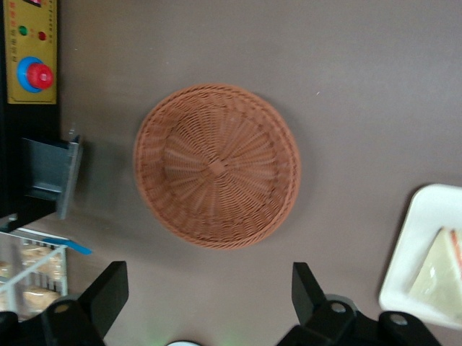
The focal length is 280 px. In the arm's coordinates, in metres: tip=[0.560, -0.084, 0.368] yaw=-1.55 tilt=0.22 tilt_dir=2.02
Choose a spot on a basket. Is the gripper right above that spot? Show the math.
Basket: pixel (216, 166)
Where the gripper would land: (263, 156)
Offset right in the picture: about -0.086 m
Offset up in the picture: about -0.020 m
Picture right, in the arm's axes = (cos(yaw), sin(yaw)) = (cos(-1.55), sin(-1.55)) = (0.021, -1.000)
Picture up, in the arm's axes = (-sin(yaw), cos(yaw)) = (1.000, 0.021)
Move = offset right * picture right + offset up * picture up = -0.086 * (0.021, -1.000) + (-0.020) * (1.000, 0.021) = (-0.022, 0.086) m
New position = tip + move = (0.560, -0.084) + (-0.022, 0.086) = (0.538, 0.002) m
Distance to move = sqrt((-0.022)^2 + 0.086^2) = 0.089 m
Lined up (within 0.02 m)? 0.089 >= 0.02, so no
